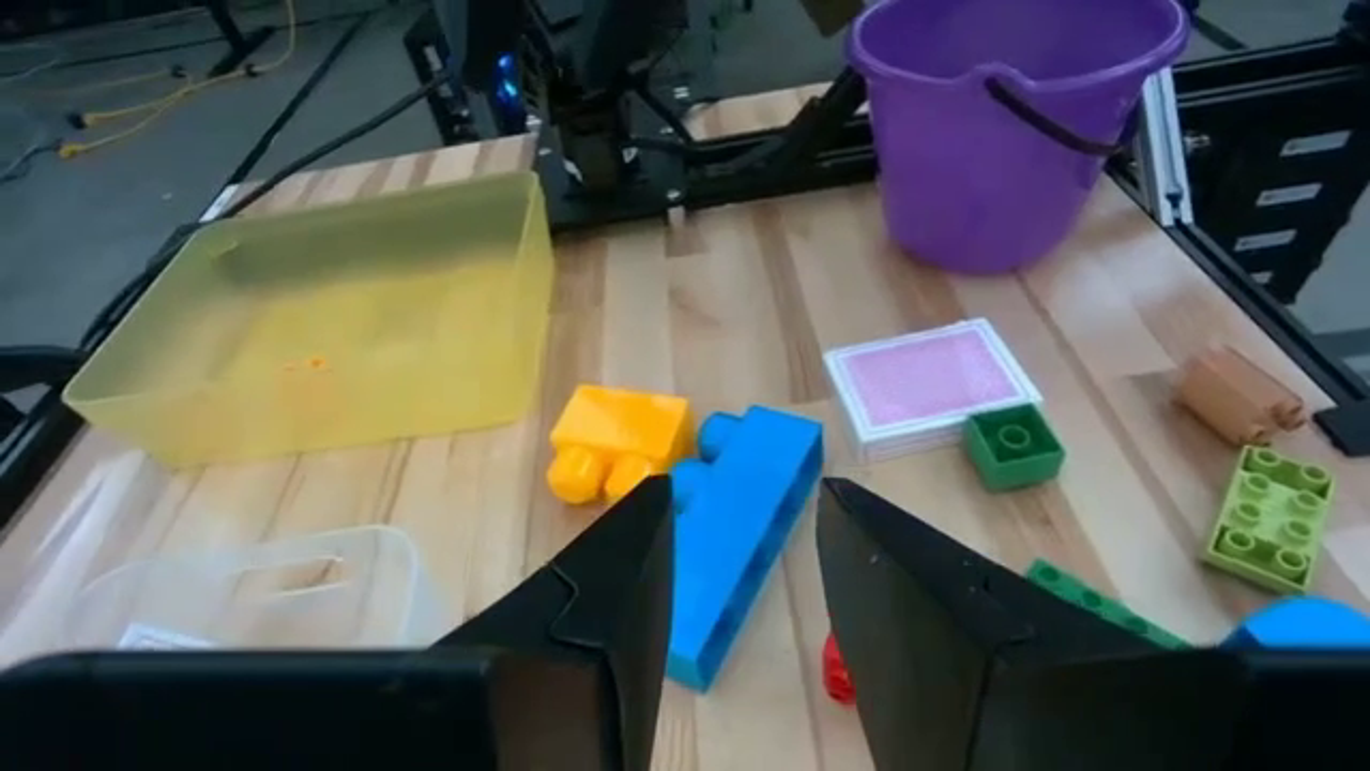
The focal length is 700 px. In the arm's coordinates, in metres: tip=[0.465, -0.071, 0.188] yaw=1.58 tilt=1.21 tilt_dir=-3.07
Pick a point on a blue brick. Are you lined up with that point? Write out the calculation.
Blue brick: at (739, 538)
Where the gripper would land if lowered straight down: below the image
Gap right in the image ≈ -0.015 m
Gap up in the image ≈ 0.111 m
Image right, in the arm's axes = (cos(yaw), sin(yaw)) = (cos(1.58), sin(1.58)) = (-0.009, 1.000)
Image up, in the arm's axes = (-sin(yaw), cos(yaw)) = (-1.000, -0.009)
Move = gap right * image right + gap up * image up = -0.015 * (-0.009, 1.000) + 0.111 * (-1.000, -0.009) = (-0.111, -0.016) m
Goal = tip + move = (0.465, -0.071) + (-0.111, -0.016) = (0.354, -0.087) m
Length of the move = sqrt((-0.111)^2 + (-0.016)^2) = 0.112 m
Lined up (within 0.02 m)? 0.112 >= 0.02, so no
